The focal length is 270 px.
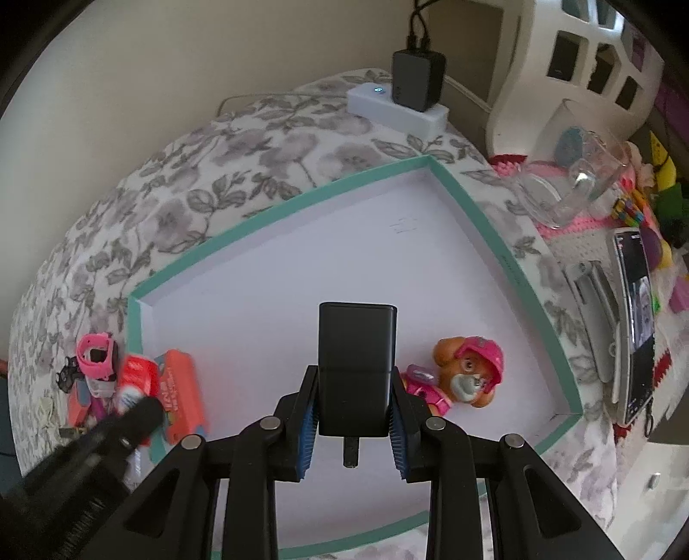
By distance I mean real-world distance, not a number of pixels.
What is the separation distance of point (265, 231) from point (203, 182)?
0.465ft

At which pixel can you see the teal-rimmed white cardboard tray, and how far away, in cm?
[275,215], 19.1 cm

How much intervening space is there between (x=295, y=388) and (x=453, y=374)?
0.101 meters

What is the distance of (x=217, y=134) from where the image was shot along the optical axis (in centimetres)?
28.6

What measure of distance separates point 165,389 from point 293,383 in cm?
10.1

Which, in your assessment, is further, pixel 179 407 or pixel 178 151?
pixel 178 151

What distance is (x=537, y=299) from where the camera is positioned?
142 millimetres

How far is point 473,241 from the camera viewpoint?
18.8 centimetres

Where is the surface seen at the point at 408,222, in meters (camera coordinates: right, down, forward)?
(0.047, -0.065, 0.201)

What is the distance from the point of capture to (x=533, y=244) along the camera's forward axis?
0.188m

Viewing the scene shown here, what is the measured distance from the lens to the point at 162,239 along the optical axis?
0.232 metres

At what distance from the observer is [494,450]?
2.62 inches

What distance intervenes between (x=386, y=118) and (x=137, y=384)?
327 millimetres

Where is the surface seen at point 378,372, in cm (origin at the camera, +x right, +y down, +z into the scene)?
(1.1, 2.5, 9.5)

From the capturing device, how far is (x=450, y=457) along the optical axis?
2.41 inches

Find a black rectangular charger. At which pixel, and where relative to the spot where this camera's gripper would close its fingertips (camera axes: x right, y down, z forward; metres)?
[357,366], offset (0.002, -0.013, -0.034)

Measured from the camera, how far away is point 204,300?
0.198m

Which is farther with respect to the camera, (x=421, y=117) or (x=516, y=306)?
(x=421, y=117)

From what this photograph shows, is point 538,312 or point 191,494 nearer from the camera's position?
point 191,494
